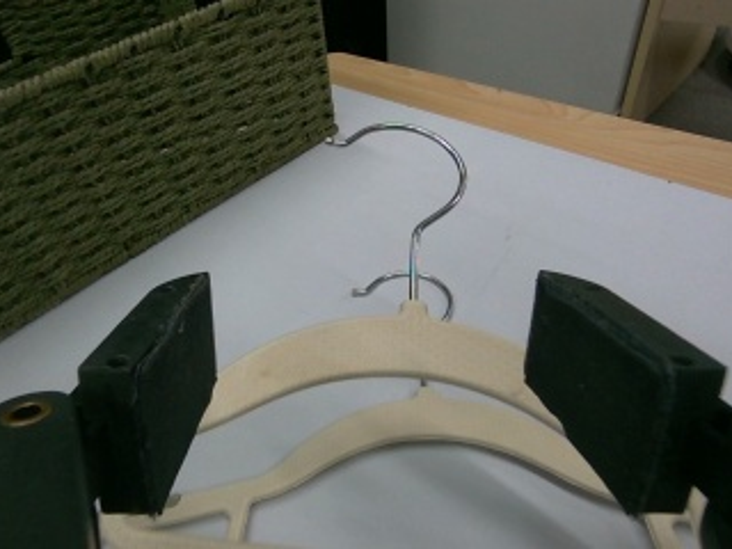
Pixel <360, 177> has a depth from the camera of 35.2 centimeters.
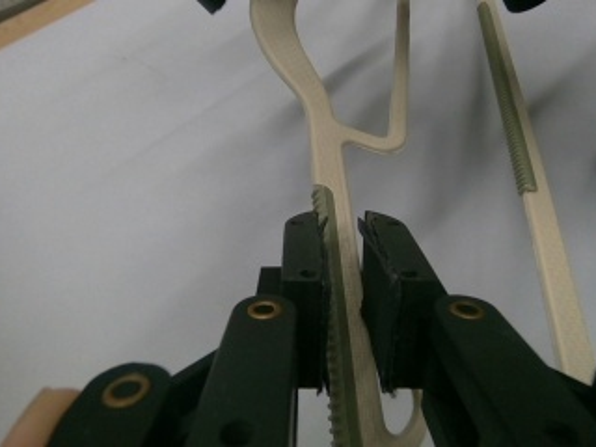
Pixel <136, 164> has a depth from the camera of 23.7 centimeters.
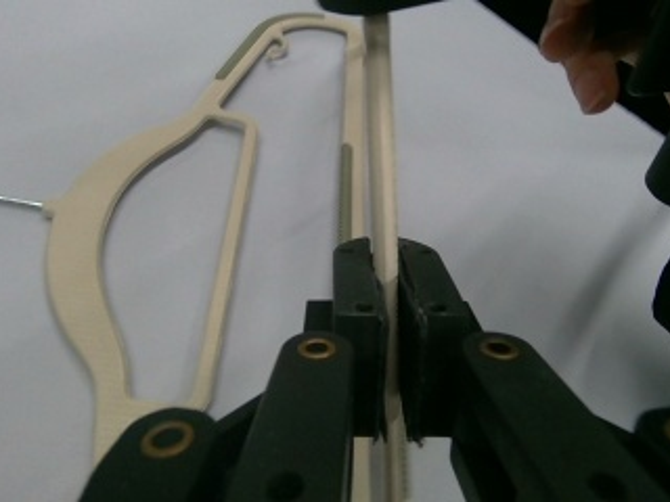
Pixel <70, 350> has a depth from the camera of 15.4 centimeters.
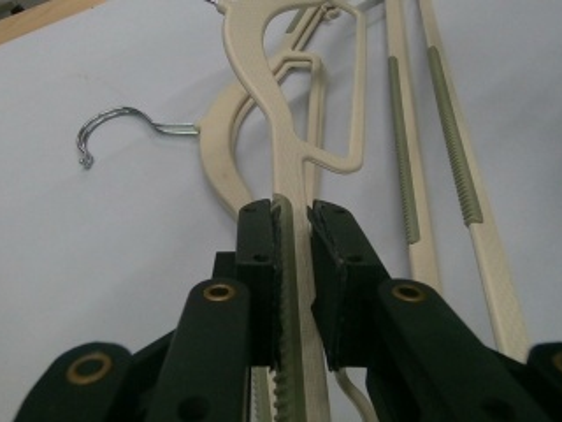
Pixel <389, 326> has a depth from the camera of 6.8 centimeters.
